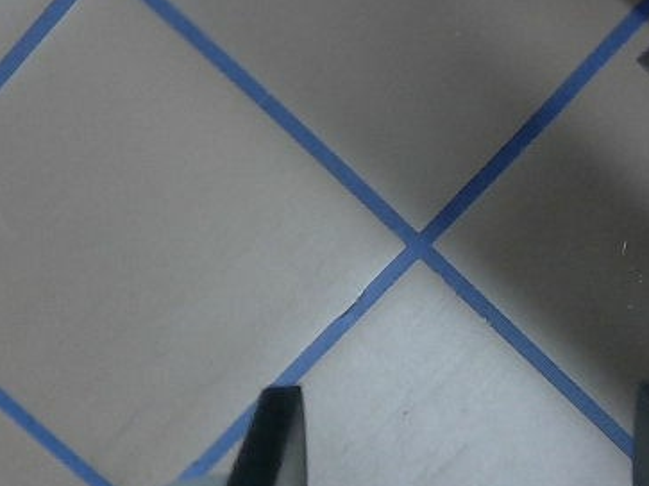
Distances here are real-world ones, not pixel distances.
The spot at column 564, row 279 lies at a distance from the spot at column 236, row 20 of about 23.8 cm.
Looking through the camera, the spot at column 564, row 279 is about 46.4 cm away.
The distance from the camera to the spot at column 240, row 204 is 48.3 cm.
The z-distance from the camera to the spot at column 115, row 40 is 48.5 cm.
The spot at column 115, row 40 lies at a distance from the spot at column 113, row 213 of about 10.0 cm.
